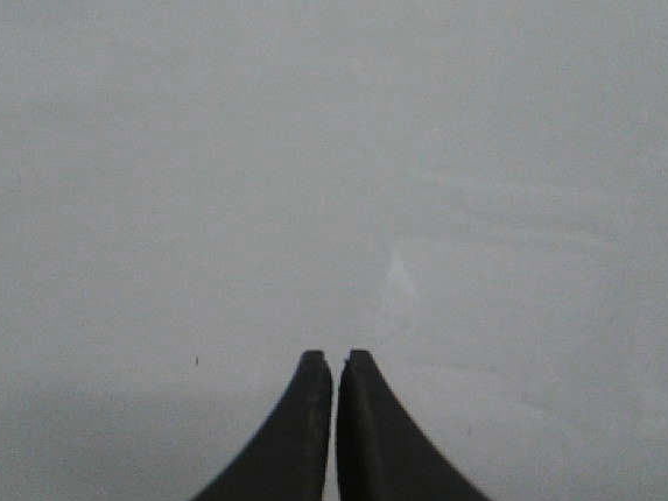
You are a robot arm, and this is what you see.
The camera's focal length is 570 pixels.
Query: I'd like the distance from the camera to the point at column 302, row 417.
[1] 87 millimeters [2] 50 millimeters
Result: 1
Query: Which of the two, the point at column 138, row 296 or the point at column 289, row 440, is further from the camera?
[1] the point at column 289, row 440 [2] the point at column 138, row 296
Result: 2
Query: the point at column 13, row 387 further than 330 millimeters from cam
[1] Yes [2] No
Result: 2
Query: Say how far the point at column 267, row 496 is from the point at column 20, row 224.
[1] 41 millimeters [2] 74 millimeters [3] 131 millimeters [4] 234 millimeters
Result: 4
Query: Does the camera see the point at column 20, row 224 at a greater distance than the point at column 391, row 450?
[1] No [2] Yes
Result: 2
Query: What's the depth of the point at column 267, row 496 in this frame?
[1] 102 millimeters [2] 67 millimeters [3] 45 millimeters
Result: 2
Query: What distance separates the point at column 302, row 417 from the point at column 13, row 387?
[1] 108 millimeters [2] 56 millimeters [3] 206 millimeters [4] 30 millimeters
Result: 3
